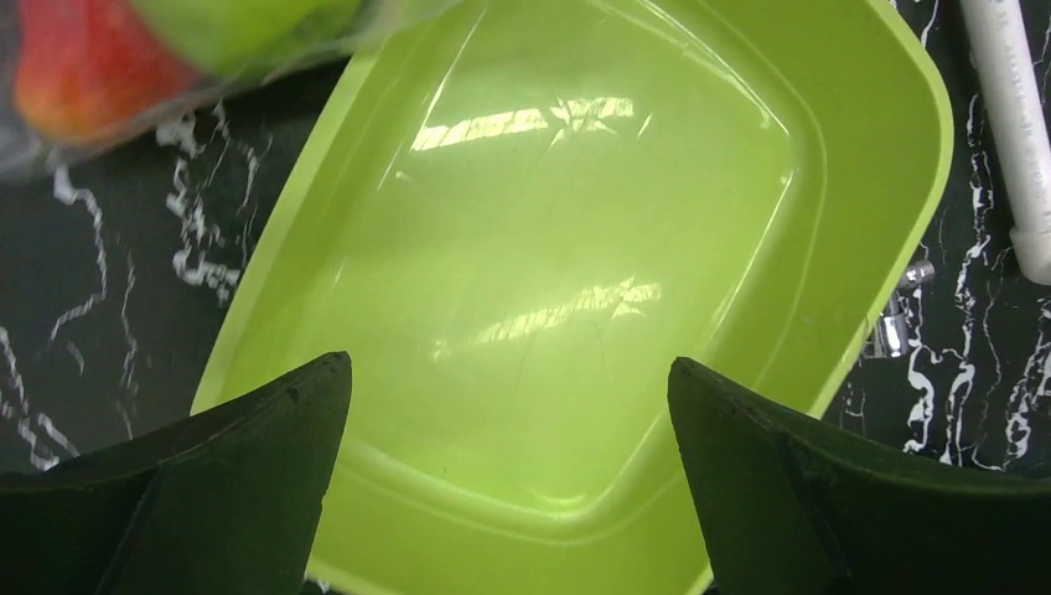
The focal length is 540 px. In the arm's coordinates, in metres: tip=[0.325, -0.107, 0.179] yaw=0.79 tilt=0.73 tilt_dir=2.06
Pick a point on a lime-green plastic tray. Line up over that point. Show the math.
Lime-green plastic tray: at (615, 185)
Going straight down, the gripper lands at: (439, 282)
Offset right in the picture ≈ 0.104 m
Offset up in the picture ≈ 0.055 m
Picture right, in the arm's axes = (cos(yaw), sin(yaw)) = (cos(0.79), sin(0.79)) = (0.704, 0.710)
Picture up, in the arm's axes = (-sin(yaw), cos(yaw)) = (-0.710, 0.704)
Move = offset right × picture right + offset up × picture up = 0.104 × (0.704, 0.710) + 0.055 × (-0.710, 0.704) = (0.034, 0.113) m
New position = tip + move = (0.325, -0.107) + (0.034, 0.113) = (0.359, 0.006) m
Length of the move = √(0.034² + 0.113²) = 0.118 m
Lined up before the move (within 0.02 m)? 0.118 ≥ 0.02, so no
